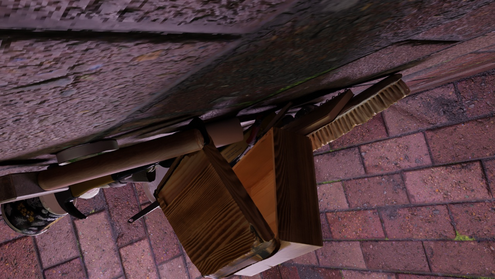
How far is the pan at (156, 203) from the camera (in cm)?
98.0
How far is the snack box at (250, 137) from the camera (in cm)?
89.4
